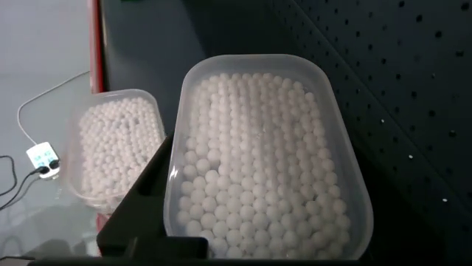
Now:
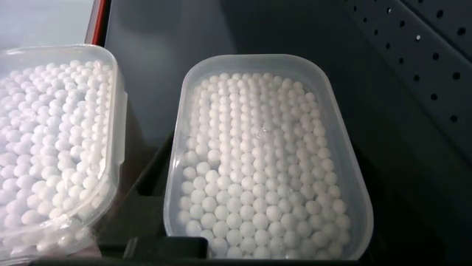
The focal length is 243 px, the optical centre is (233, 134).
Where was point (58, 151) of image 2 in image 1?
[136, 153]
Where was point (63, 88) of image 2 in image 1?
[124, 117]
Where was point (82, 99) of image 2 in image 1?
[138, 123]
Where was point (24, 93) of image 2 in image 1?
[104, 121]
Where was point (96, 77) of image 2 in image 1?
[142, 109]
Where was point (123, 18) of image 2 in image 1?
[120, 47]
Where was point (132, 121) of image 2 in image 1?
hidden
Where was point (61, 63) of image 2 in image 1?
[119, 101]
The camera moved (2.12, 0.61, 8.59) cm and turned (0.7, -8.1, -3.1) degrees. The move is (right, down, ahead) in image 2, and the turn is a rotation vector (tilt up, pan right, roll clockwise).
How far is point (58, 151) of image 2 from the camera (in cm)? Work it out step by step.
In image 1: (136, 153)
Lens distortion: small
Without the rotation = (136, 153) rotated by (-0.7, 8.1, 3.1) degrees = (173, 151)
Shift in x = 173 − 58 = 115 px
Pixels from centre = 173 − 233 = -60 px
Depth = (focal length × move right − pixels from centre × move ahead) ÷ shift = (243 × 2.12 − (-60) × 8.59) ÷ 115 = (515.16 − (-515.4)) ÷ 115 = 1030.56 ÷ 115 = 9.0 cm
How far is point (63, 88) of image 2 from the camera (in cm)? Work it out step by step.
In image 1: (124, 117)
Lens distortion: small
Without the rotation = (124, 117) rotated by (-0.7, 8.1, 3.1) degrees = (164, 116)
Shift in x = 164 − 63 = 101 px
Pixels from centre = 164 − 233 = -69 px
Depth = (focal length × move right − pixels from centre × move ahead) ÷ shift = (243 × 2.12 − (-69) × 8.59) ÷ 101 = (515.16 − (-592.71)) ÷ 101 = 1107.87 ÷ 101 = 11.0 cm
